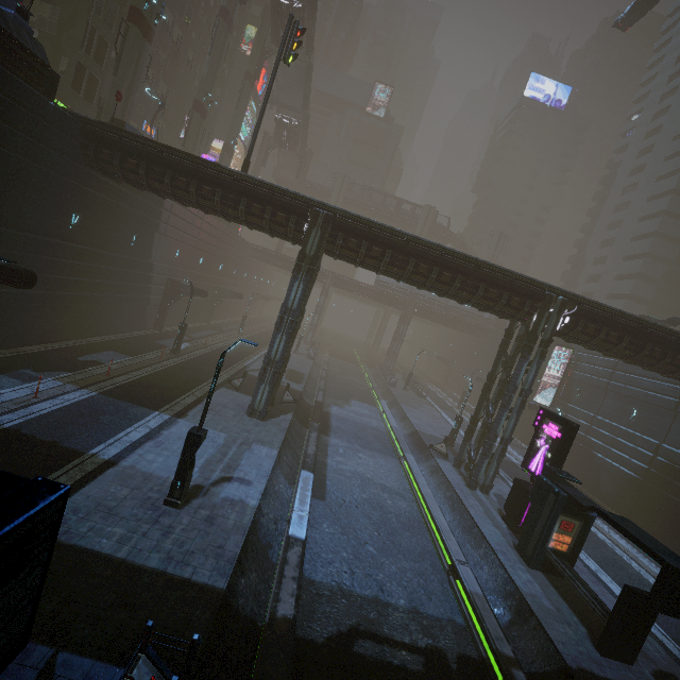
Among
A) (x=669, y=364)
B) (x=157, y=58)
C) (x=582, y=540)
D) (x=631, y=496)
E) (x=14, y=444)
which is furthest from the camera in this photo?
(x=157, y=58)

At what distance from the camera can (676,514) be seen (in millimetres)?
21359

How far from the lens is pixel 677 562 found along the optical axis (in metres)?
9.85

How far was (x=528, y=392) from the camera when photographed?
19219 mm

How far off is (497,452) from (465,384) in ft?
123

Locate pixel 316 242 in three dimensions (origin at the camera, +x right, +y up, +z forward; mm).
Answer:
(-1282, 5214, 18234)

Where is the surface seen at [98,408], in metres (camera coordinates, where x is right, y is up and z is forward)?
(-10.43, -2.96, 14.66)

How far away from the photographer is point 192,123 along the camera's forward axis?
1344 inches

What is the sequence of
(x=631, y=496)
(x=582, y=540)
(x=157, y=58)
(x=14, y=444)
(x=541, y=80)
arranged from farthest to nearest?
(x=541, y=80) → (x=157, y=58) → (x=631, y=496) → (x=582, y=540) → (x=14, y=444)

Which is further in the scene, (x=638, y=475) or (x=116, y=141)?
(x=638, y=475)

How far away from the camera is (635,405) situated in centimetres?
2634

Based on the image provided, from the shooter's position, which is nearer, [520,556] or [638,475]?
[520,556]

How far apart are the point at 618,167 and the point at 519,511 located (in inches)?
2763

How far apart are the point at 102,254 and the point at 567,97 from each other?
315 ft

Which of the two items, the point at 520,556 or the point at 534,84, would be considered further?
the point at 534,84

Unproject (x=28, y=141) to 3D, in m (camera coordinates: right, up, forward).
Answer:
(-13.53, 8.60, 14.75)

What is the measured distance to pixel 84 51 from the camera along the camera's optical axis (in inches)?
1017

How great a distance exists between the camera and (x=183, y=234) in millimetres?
30406

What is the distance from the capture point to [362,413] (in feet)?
103

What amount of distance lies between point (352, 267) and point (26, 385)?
67.0 metres

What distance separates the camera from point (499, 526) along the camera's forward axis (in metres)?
16.6

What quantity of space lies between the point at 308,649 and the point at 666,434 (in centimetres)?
2768

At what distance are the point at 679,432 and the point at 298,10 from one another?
173 feet
